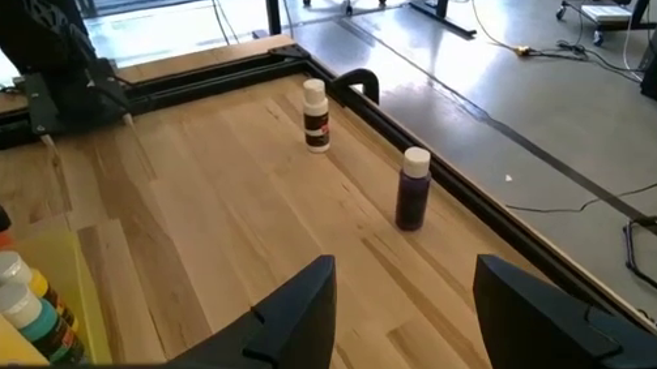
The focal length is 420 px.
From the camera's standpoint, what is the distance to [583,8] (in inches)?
121.05

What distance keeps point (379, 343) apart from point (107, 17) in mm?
3747

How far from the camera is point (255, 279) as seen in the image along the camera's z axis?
442 mm

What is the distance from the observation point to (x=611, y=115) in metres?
2.23

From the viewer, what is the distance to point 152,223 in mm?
510

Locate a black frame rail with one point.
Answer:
(436,159)

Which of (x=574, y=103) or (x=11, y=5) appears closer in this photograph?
(x=11, y=5)

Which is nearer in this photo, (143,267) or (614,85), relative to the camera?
(143,267)

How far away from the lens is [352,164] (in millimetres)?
584

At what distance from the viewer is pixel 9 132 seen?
631mm

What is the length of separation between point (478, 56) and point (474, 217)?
264.7 centimetres

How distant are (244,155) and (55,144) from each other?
274mm

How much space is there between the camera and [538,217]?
5.443ft

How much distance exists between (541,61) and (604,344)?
3.17 m

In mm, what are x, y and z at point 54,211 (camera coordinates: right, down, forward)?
(-323, 33, 532)

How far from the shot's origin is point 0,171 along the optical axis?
59.5cm

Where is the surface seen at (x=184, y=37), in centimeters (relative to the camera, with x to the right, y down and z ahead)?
(-99.0, -102.8, 308.2)

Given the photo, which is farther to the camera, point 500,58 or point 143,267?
point 500,58
